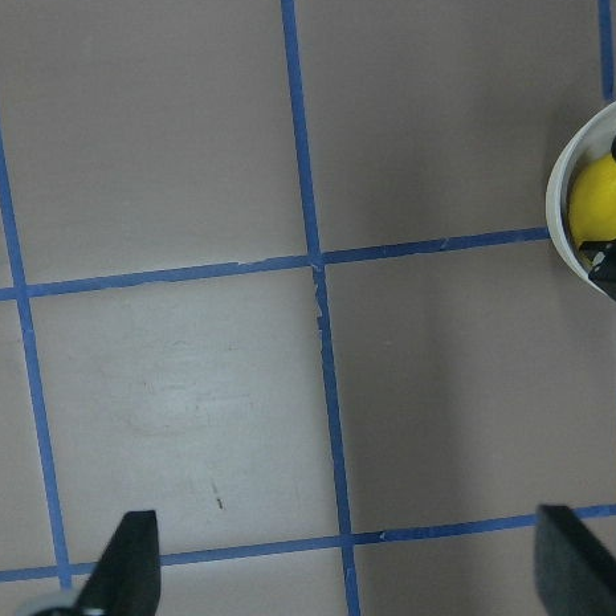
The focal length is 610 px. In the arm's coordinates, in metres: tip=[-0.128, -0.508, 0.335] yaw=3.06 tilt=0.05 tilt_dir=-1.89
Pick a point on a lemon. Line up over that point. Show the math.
Lemon: at (611, 195)
Spot straight below the gripper: (308, 345)
Offset right in the image ≈ 0.217 m
Offset up in the image ≈ 0.111 m
Image right, in the arm's axes = (cos(yaw), sin(yaw)) = (cos(3.06), sin(3.06)) = (-0.997, 0.082)
Image up, in the arm's axes = (-sin(yaw), cos(yaw)) = (-0.082, -0.997)
Move = offset right × image right + offset up × image up = 0.217 × (-0.997, 0.082) + 0.111 × (-0.082, -0.997) = (-0.225, -0.093) m
New position = tip + move = (-0.128, -0.508) + (-0.225, -0.093) = (-0.353, -0.601) m
Length of the move = √((-0.225)² + (-0.093)²) = 0.243 m
Already lined up (within 0.02 m)? 0.243 ≥ 0.02, so no
